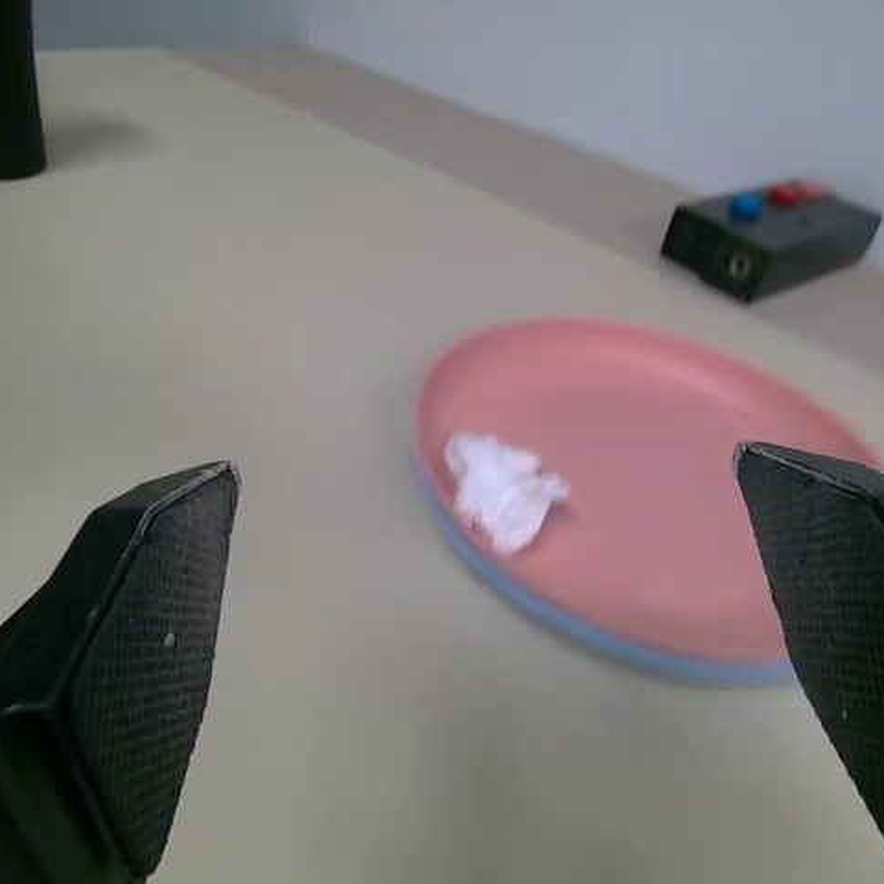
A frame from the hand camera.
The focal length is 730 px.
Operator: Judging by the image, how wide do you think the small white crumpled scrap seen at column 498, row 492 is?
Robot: 5.2 centimetres
